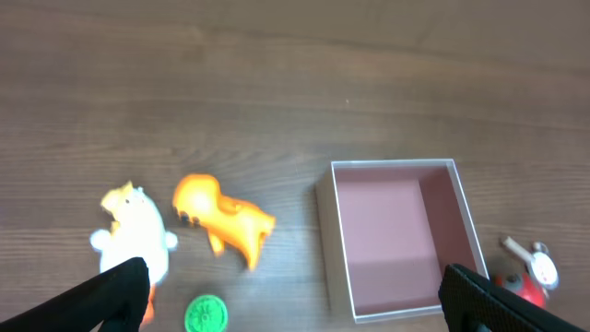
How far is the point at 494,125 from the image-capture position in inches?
23.82

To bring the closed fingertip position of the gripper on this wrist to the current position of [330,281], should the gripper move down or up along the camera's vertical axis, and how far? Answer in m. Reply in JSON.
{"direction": "down", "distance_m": 0.128}

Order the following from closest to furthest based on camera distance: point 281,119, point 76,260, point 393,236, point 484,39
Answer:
point 76,260 < point 393,236 < point 281,119 < point 484,39

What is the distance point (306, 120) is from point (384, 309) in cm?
32.2

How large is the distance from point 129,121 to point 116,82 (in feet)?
0.250

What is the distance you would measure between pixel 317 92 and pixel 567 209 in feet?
1.717

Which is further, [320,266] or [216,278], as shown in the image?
[320,266]

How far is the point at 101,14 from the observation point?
52.1 centimetres

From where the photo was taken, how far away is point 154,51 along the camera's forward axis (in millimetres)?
519

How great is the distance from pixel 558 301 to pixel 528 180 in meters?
0.212

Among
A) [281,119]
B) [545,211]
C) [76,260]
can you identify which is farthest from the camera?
[545,211]

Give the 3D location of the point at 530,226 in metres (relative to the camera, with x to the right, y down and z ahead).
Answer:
(0.422, 0.107, 0.533)

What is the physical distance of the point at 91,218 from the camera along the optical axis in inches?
15.93

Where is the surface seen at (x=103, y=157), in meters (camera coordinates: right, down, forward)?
(-0.284, -0.014, 0.438)

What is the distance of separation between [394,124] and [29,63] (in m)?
0.618

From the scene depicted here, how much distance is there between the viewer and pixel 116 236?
0.347m

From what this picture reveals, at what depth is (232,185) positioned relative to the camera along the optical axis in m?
0.459

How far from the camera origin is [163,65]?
1.681 ft

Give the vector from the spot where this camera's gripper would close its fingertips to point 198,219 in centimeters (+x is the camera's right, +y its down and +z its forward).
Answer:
(-12.4, 3.4, 28.7)

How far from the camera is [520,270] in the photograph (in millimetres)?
497

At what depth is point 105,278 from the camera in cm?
7.6

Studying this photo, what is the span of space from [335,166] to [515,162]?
1.364 ft

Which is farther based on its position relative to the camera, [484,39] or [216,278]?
[484,39]

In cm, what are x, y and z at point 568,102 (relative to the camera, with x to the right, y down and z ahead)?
(61.7, -14.6, 67.2)

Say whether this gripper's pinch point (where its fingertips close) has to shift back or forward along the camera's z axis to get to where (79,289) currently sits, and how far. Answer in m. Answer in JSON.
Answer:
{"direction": "back", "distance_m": 0.025}

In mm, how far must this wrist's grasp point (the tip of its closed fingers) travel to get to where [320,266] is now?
364

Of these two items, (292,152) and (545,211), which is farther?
(545,211)
